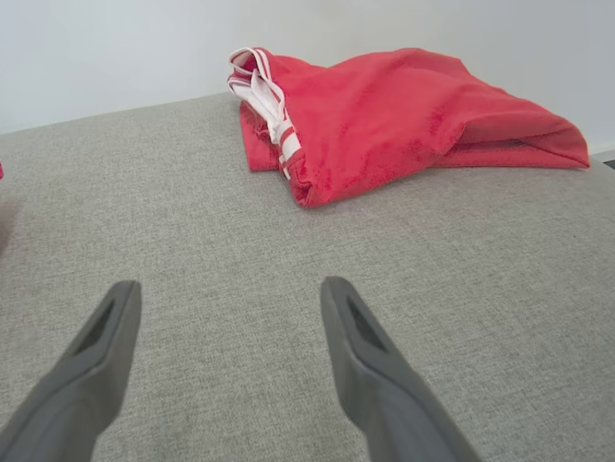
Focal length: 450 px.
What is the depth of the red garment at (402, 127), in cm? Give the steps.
True span: about 21.8 cm
Edge pixels: (241, 127), (576, 128)
Apparent span = sqrt((576 - 241)^2 + (128 - 127)^2) = 335 px
Depth = focal length * true span / apparent span = 450 * 21.8 / 335 = 29.3 cm
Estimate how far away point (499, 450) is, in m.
0.151
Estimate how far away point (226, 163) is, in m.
0.297
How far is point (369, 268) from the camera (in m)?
0.216
